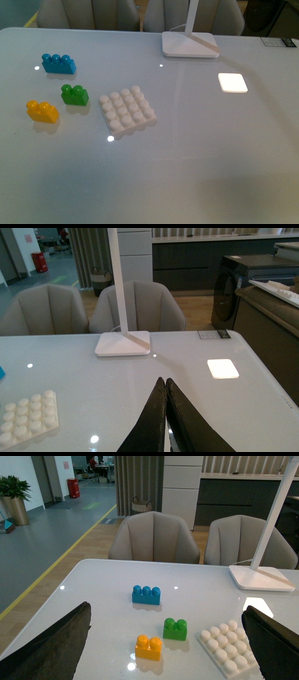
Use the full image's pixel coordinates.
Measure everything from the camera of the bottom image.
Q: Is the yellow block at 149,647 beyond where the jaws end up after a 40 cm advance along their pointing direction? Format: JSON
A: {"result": false}
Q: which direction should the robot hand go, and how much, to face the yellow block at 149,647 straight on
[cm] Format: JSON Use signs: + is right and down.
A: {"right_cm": -0.8, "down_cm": 31.7}
